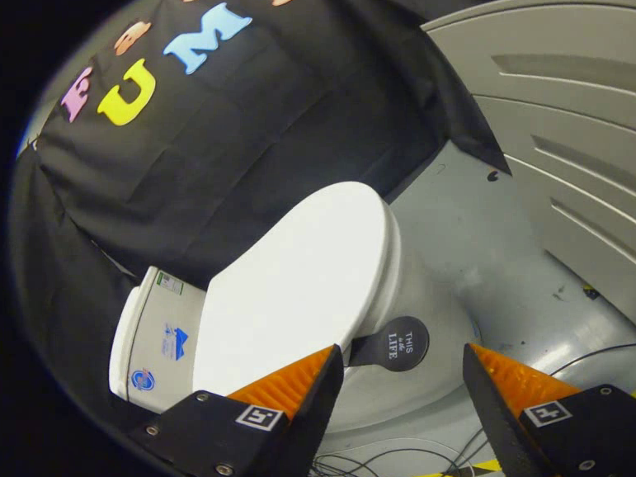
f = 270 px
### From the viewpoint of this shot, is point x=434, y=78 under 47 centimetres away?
No.

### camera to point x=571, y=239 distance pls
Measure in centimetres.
That's 28.0 centimetres.

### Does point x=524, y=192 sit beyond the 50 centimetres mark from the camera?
No.

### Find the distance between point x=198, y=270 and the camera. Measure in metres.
About 1.203 metres.

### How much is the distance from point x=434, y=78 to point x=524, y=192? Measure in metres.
0.845 metres or so.

